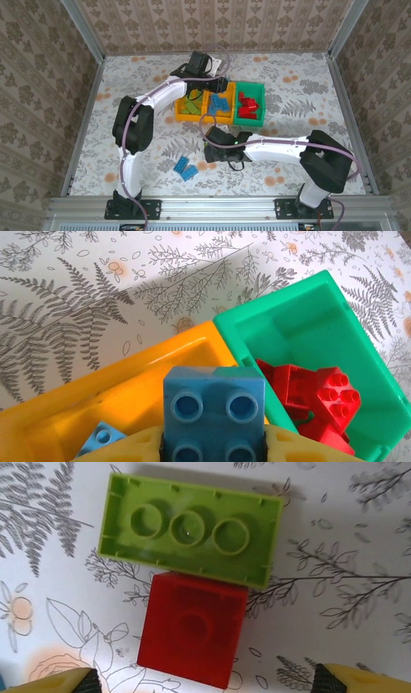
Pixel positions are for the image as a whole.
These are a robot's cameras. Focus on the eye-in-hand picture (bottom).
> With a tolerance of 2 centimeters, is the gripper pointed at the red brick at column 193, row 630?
Yes
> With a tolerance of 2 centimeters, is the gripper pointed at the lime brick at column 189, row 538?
No
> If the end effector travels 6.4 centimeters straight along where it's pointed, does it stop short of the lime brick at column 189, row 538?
No
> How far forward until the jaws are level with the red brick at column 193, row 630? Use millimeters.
Approximately 15 millimeters
